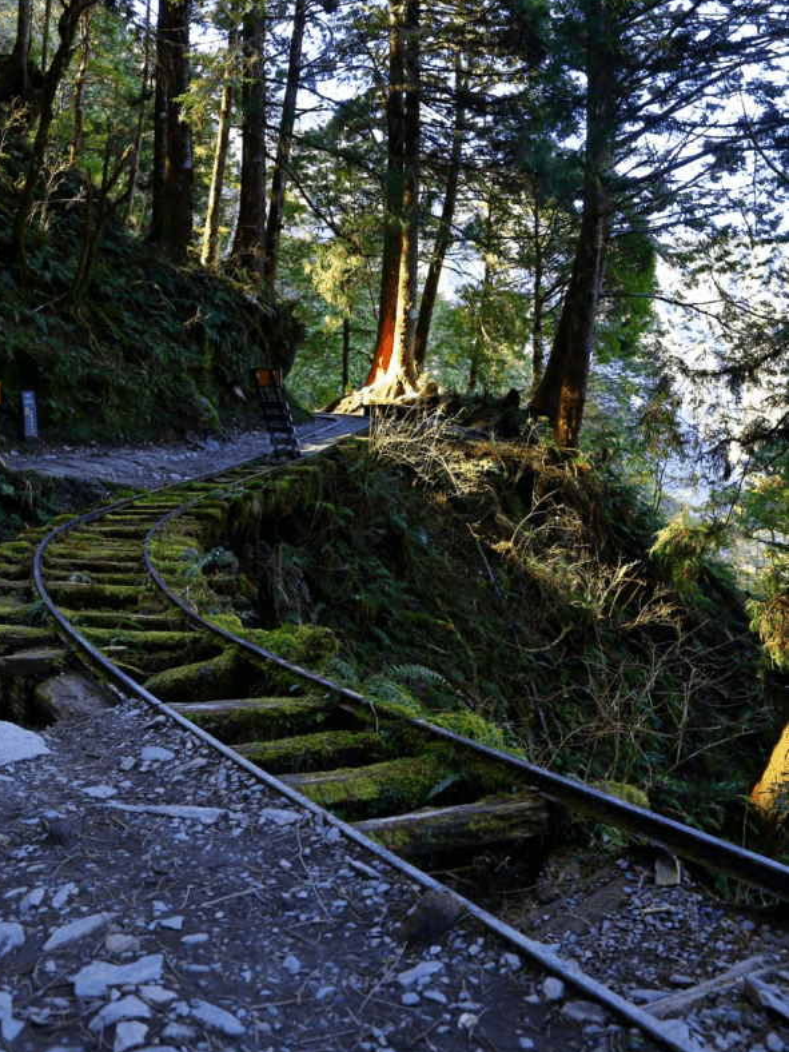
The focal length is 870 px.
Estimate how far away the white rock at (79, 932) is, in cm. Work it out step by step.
Endpoints: (42, 949), (114, 915)
Real span ~ 23.3 cm
Span in pixels = sqrt((114 - 42)**2 + (949 - 915)**2) = 80 px
Depth = focal length * real span / span in pixels = 870 * 23.3 / 80 = 253.4 cm
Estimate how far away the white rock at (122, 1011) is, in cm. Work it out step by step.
Endpoints: (89, 1024), (148, 1006)
Real span ~ 15.4 cm
Span in pixels = sqrt((148 - 89)**2 + (1024 - 1006)**2) = 62 px
Depth = focal length * real span / span in pixels = 870 * 15.4 / 62 = 216.1 cm
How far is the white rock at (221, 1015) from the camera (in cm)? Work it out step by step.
Endpoints: (190, 1007), (245, 1030)
Real span ~ 14.7 cm
Span in pixels = sqrt((245 - 190)**2 + (1030 - 1007)**2) = 60 px
Depth = focal length * real span / span in pixels = 870 * 14.7 / 60 = 213.2 cm
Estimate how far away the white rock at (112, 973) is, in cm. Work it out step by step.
Endpoints: (71, 981), (163, 969)
Real span ~ 24.5 cm
Span in pixels = sqrt((163 - 71)**2 + (981 - 969)**2) = 93 px
Depth = focal length * real span / span in pixels = 870 * 24.5 / 93 = 229.2 cm
